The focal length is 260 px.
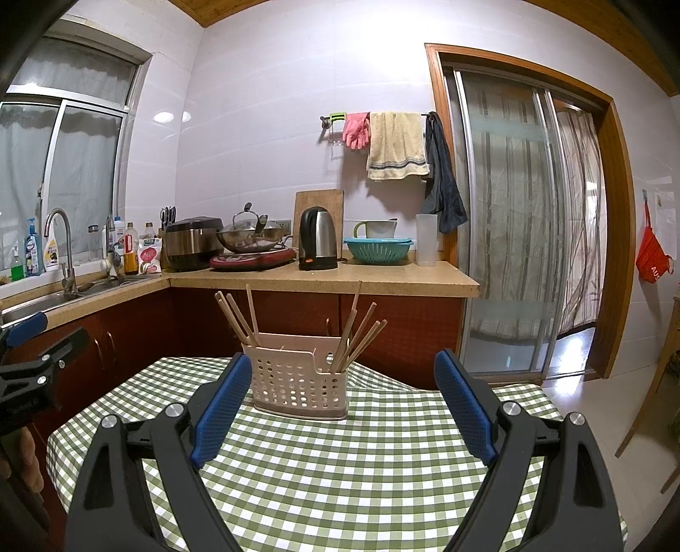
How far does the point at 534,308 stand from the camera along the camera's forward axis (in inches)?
53.73

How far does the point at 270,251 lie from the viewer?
3.484 ft

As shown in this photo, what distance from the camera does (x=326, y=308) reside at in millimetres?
790

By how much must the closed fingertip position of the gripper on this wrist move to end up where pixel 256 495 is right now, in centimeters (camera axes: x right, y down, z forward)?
(-11.7, 24.8, 12.5)

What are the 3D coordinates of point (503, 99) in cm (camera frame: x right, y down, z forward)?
(106.2, -122.7, 113.2)

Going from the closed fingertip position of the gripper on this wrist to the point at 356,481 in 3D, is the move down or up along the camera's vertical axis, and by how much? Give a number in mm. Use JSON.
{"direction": "down", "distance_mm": 238}

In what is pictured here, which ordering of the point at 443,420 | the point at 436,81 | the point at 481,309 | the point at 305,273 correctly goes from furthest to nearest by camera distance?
the point at 481,309
the point at 436,81
the point at 305,273
the point at 443,420

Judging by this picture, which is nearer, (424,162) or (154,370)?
(154,370)

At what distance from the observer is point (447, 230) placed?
108.7 centimetres

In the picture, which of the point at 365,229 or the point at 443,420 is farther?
the point at 365,229

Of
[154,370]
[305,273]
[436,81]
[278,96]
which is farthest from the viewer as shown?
[278,96]

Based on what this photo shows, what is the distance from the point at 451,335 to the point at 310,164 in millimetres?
1072

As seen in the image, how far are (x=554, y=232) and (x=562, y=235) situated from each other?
6.1 centimetres

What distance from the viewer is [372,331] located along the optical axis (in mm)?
350

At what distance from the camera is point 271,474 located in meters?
0.297

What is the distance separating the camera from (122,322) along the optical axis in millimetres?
664

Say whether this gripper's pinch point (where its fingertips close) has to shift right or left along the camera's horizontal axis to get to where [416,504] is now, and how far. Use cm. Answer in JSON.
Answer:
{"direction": "right", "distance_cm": 9.6}

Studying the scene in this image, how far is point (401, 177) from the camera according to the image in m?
1.086

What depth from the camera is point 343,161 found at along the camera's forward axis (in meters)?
1.220

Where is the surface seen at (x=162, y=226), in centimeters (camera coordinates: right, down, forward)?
(-97.0, -32.4, 113.5)

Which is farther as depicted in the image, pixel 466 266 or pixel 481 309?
pixel 481 309

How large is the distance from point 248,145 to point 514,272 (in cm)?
178.5

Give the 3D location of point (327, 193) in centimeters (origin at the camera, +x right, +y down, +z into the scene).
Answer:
(-7.5, -46.4, 124.7)

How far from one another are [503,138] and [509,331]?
49.53 inches

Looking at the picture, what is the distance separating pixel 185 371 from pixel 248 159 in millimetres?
1221

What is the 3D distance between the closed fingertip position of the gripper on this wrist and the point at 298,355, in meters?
0.292

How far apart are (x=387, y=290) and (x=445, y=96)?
111.9 cm
